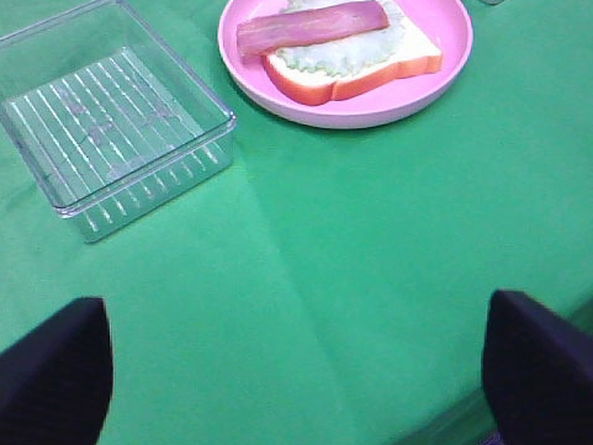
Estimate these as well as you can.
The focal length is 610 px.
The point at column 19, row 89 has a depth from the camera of 50.4 centimeters.
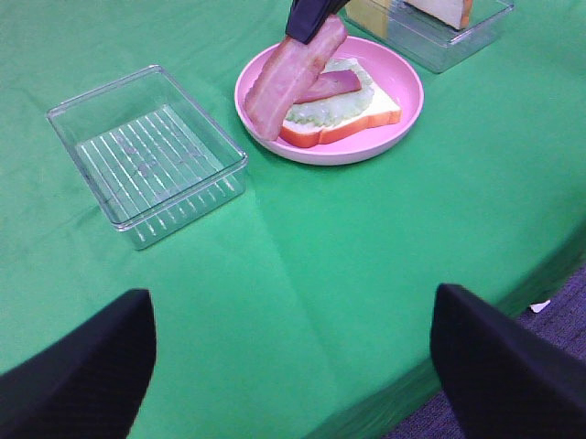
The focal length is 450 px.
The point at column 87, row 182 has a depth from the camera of 41.5 centimeters.
